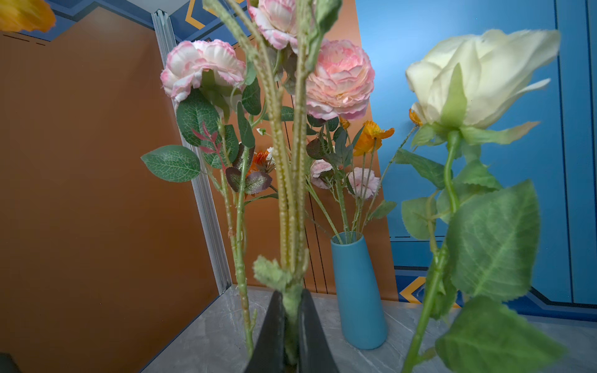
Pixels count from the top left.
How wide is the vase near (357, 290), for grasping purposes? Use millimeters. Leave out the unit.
88
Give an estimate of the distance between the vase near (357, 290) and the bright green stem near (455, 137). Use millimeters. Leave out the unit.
370
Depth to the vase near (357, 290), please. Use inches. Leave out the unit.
16.8
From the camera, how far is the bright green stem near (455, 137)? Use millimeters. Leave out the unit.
143
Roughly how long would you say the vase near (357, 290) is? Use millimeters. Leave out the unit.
211
